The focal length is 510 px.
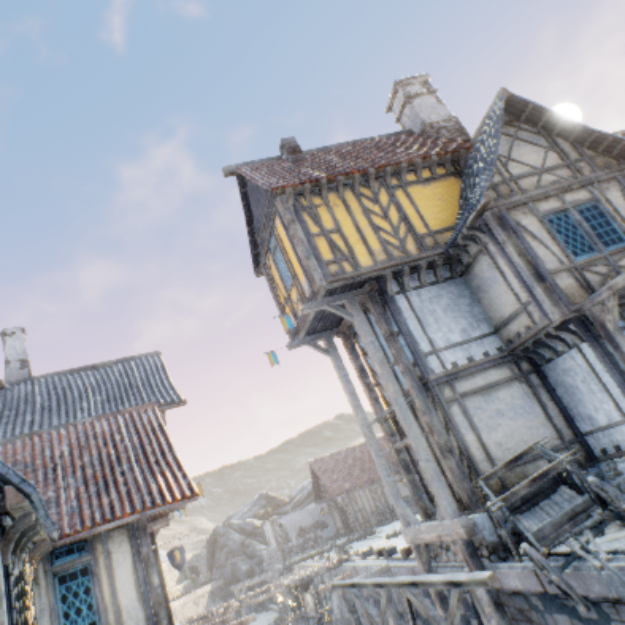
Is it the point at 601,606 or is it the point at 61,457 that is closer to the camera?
the point at 601,606

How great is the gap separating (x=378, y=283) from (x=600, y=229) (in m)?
5.39

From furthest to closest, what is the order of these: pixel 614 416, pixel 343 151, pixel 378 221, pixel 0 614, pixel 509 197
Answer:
pixel 343 151 → pixel 378 221 → pixel 509 197 → pixel 614 416 → pixel 0 614

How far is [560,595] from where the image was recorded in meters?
10.3

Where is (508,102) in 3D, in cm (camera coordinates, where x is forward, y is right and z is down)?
(1410, 524, -578)

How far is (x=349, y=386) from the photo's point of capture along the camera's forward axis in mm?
15950

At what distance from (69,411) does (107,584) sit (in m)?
8.05

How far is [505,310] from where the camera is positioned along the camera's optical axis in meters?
13.6

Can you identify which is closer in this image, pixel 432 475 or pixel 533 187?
pixel 432 475

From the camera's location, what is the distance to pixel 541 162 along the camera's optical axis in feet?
45.6

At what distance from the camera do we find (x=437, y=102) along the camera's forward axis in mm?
18816

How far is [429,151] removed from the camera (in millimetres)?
15777

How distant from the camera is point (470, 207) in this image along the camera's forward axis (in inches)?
503

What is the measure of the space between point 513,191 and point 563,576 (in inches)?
331

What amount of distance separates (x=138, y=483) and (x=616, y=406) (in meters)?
10.8

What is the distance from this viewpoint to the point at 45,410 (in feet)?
56.5

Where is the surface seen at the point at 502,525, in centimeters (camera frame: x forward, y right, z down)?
(1083, 356, 403)

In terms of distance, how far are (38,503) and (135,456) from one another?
6.20 m

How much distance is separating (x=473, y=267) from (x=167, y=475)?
31.3ft

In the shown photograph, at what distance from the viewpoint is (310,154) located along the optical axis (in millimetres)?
17453

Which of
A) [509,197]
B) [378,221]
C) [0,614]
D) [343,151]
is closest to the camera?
[0,614]

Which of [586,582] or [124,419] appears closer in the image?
[586,582]

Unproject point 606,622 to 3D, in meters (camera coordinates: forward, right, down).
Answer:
(9.39, 4.63, 4.90)
